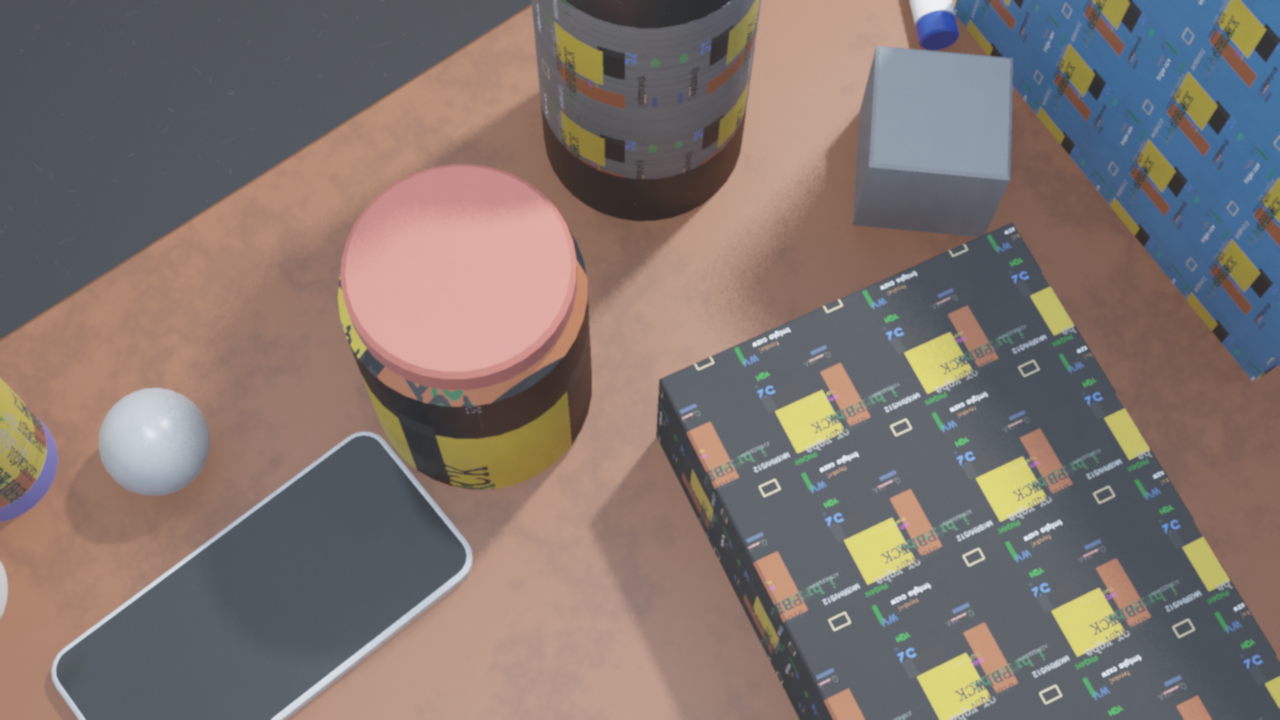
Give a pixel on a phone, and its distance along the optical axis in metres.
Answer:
(274, 599), 0.684 metres

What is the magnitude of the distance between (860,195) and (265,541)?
0.28m

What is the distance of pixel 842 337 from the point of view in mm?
661

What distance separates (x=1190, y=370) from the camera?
0.73 metres

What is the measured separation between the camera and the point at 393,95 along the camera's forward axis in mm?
775

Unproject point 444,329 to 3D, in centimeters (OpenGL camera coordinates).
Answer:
(-6.7, 1.0, -59.9)

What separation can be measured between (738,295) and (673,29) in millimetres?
160

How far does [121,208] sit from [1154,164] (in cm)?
97.2

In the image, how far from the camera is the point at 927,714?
610 mm

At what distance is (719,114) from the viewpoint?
689 millimetres

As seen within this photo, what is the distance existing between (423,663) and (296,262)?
0.18 m

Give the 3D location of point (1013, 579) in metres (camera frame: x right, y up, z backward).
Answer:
(0.135, -0.079, -0.627)

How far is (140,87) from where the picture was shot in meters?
1.48

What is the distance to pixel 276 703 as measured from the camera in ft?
2.19

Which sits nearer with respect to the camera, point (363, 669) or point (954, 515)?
point (954, 515)

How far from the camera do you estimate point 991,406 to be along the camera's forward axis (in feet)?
2.14

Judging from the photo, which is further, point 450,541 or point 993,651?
point 450,541

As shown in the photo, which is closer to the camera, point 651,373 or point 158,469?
point 158,469

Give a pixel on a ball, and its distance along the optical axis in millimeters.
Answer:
(154, 441), 672 millimeters
